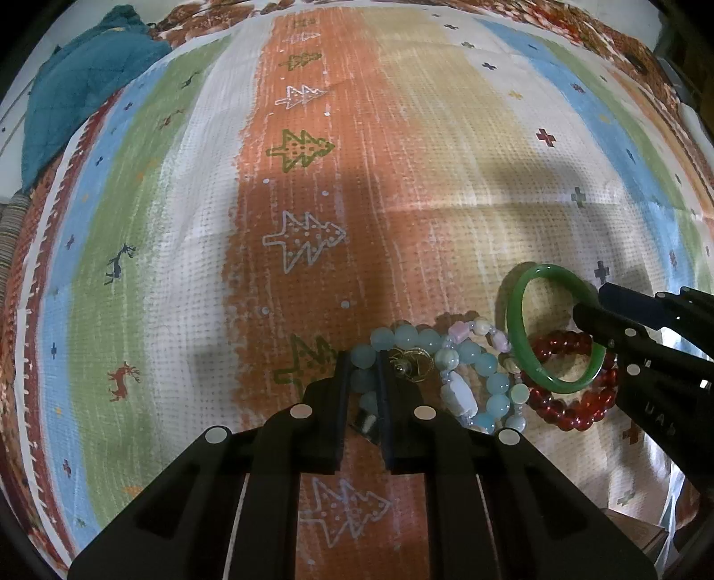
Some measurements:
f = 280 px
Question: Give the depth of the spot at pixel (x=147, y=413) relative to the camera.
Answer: 112 mm

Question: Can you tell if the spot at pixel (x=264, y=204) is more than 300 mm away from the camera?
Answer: No

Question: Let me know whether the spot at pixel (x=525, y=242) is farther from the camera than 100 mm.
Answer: Yes

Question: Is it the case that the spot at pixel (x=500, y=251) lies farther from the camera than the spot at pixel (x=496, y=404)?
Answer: Yes

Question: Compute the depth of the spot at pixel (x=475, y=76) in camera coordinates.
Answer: 177 mm

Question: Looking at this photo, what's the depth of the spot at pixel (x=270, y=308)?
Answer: 125 mm

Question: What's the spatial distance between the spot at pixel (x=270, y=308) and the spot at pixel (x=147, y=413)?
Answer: 103 mm

